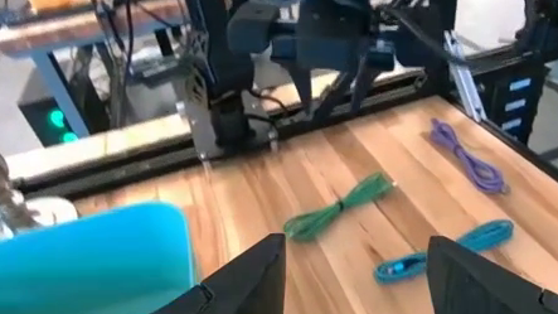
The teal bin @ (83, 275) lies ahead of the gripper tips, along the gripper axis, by 10 in.
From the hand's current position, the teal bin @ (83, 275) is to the left.
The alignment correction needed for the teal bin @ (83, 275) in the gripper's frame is 10 in to the left and 6 in down.
